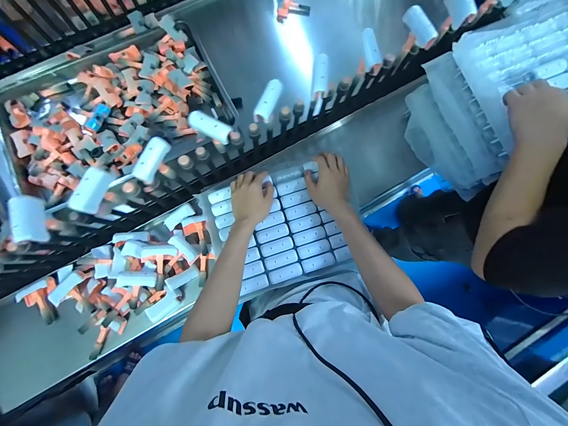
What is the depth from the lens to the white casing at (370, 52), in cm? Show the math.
Opposite edges: (366, 28), (375, 67)
Actual size parallel to the image plane ~ 7.8 cm
Size in pixels = sqrt((375 - 366)**2 + (67 - 28)**2) = 40 px
Focal length ~ 250 px
Distance = focal length * actual size / size in pixels = 250 * 7.8 / 40 = 48.8 cm
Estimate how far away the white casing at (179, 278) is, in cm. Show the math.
Opposite edges: (166, 286), (198, 269)
Actual size parallel to the image plane ~ 8.5 cm
Size in pixels = sqrt((198 - 166)**2 + (286 - 269)**2) = 36 px
Distance = focal length * actual size / size in pixels = 250 * 8.5 / 36 = 59.0 cm
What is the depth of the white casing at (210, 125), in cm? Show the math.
Opposite edges: (188, 115), (228, 136)
Actual size parallel to the image plane ~ 8.0 cm
Size in pixels = sqrt((228 - 188)**2 + (136 - 115)**2) = 45 px
Distance = focal length * actual size / size in pixels = 250 * 8.0 / 45 = 44.4 cm
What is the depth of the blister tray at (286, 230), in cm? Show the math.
Opposite edges: (213, 253), (332, 218)
Actual size parallel to the image plane ~ 29.6 cm
Size in pixels = sqrt((332 - 213)**2 + (253 - 218)**2) = 124 px
Distance = focal length * actual size / size in pixels = 250 * 29.6 / 124 = 59.7 cm
